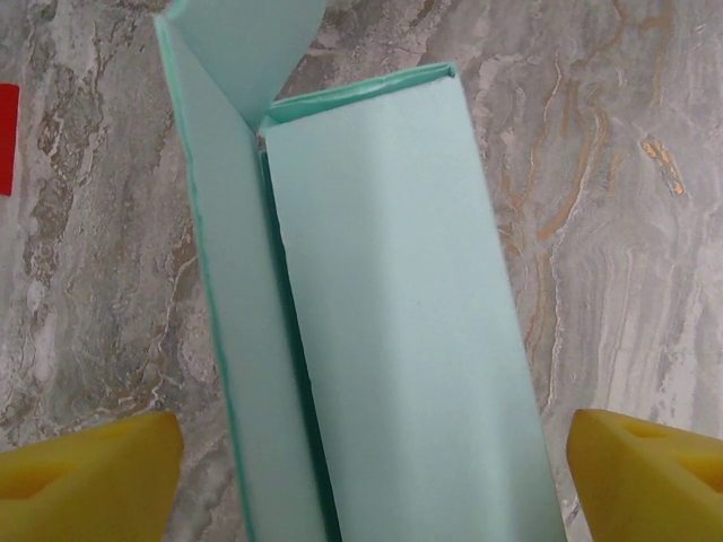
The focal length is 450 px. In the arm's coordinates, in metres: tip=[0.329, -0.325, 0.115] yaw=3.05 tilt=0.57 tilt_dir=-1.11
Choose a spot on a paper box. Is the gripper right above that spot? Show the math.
Paper box: pixel (384, 305)
Going straight down, the gripper lands at: (373, 438)
Gap right in the picture ≈ 0.006 m
Gap up in the picture ≈ 0.029 m
Picture right, in the arm's axes = (cos(yaw), sin(yaw)) = (cos(3.05), sin(3.05)) = (-0.996, 0.091)
Picture up, in the arm's axes = (-sin(yaw), cos(yaw)) = (-0.091, -0.996)
Move = gap right × picture right + gap up × picture up = 0.006 × (-0.996, 0.091) + 0.029 × (-0.091, -0.996) = (-0.009, -0.028) m
Target = tip + move = (0.329, -0.325) + (-0.009, -0.028) = (0.320, -0.353) m
Distance to move = √((-0.009)² + (-0.028)²) = 0.029 m
Lined up (within 0.02 m)? 0.029 ≥ 0.02, so no
